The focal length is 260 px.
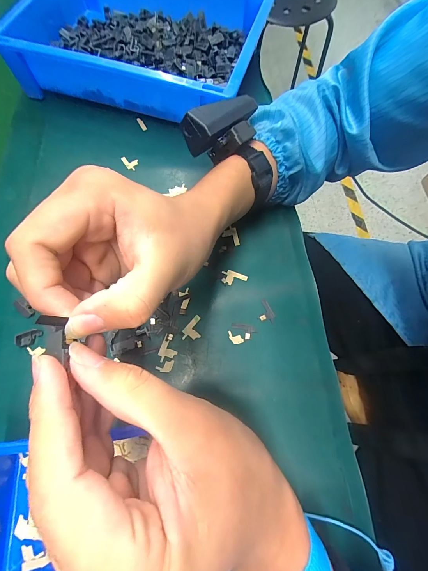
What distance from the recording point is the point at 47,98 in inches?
13.72

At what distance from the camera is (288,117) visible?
24.1cm

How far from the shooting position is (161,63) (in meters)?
0.33

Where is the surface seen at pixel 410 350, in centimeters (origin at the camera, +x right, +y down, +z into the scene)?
(27.1, 9.0, 38.8)

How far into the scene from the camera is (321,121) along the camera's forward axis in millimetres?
269

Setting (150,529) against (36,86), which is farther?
(36,86)

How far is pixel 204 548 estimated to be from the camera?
0.10m

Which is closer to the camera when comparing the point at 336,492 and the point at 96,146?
the point at 336,492

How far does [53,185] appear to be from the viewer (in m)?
0.31

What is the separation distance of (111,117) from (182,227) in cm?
29.1

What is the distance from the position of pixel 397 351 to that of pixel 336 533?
0.889ft

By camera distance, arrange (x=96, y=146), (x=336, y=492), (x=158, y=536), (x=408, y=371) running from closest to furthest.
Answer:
(x=158, y=536) < (x=336, y=492) < (x=96, y=146) < (x=408, y=371)

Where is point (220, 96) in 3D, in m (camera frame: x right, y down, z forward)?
(0.005, -0.203, 0.280)

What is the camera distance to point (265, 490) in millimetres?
130

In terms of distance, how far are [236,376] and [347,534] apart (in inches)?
5.34

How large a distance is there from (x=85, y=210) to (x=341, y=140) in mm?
291

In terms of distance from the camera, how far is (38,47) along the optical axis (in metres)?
0.28

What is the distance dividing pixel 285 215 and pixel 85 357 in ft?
0.87

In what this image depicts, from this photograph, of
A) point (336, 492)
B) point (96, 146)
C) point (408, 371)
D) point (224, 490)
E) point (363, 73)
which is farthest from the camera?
point (408, 371)

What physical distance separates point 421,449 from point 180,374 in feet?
1.11

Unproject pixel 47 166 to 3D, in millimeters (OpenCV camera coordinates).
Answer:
(-214, -152, 321)

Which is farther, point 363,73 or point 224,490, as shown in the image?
point 363,73

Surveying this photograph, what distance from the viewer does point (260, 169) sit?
0.24 meters
